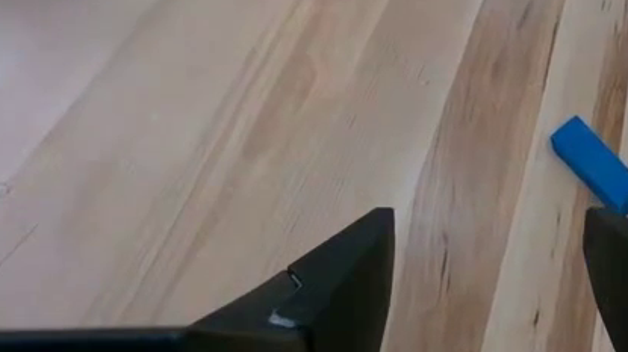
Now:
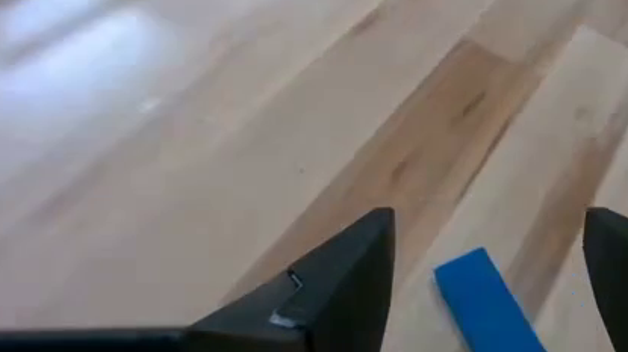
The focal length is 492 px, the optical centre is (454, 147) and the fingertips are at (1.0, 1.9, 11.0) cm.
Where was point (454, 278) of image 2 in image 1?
[565, 140]
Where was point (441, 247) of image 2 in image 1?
[544, 122]
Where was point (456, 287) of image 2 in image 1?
[568, 146]
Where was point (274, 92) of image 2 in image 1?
[376, 22]
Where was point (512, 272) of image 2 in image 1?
[594, 129]
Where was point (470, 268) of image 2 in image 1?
[573, 131]
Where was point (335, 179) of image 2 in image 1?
[452, 85]
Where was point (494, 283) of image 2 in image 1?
[591, 138]
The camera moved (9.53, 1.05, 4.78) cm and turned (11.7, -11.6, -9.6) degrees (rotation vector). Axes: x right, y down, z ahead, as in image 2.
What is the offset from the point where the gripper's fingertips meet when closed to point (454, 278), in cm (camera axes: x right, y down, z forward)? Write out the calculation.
Same point in image 1: (565, 140)
Lens distortion: small
Corrected for the turn = (565, 140) rotated by (-11.7, 11.6, 9.6) degrees = (671, 274)
Disparity in x = 671 - 454 = 217 px
Pixels from centre = 671 - 454 = 217 px
Depth = (focal length * move right - pixels from centre * move ahead) / disparity = (492 * 9.53 - 217 * 4.78) / 217 = (4688.76 - 1037.26) / 217 = 3651.5 / 217 = 16.8 cm
Right of the camera = (x - centre x) * depth / focal length = (454 - 454) * 16.8 / 492 = 0.0 cm
Down from the camera = (y - centre y) * depth / focal length = (278 - 147) * 16.8 / 492 = 4.5 cm
From the fingertips = (right, down, depth) - fingertips = (0.0, 4.5, 16.8) - (1.0, 1.9, 11.0) = (-1.0, 2.6, 5.8) cm
If I closed now, would that point be between the fingertips? no
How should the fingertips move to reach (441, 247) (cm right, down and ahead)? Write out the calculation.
Same point in image 1: (544, 122)
Lens distortion: small
Corrected for the turn = (544, 122) rotated by (-11.7, 11.6, 9.6) degrees = (649, 250)
Disparity in x = 649 - 441 = 208 px
Pixels from centre = 649 - 454 = 195 px
Depth = (focal length * move right - pixels from centre * move ahead) / disparity = (492 * 9.53 - 195 * 4.78) / 208 = (4688.76 - 932.1) / 208 = 3756.66 / 208 = 18.1 cm
Right of the camera = (x - centre x) * depth / focal length = (441 - 454) * 18.1 / 492 = -0.5 cm
Down from the camera = (y - centre y) * depth / focal length = (247 - 147) * 18.1 / 492 = 3.7 cm
From the fingertips = (right, down, depth) - fingertips = (-0.5, 3.7, 18.1) - (1.0, 1.9, 11.0) = (-1.5, 1.8, 7.1) cm
If I closed now, would that point be between the fingertips? no
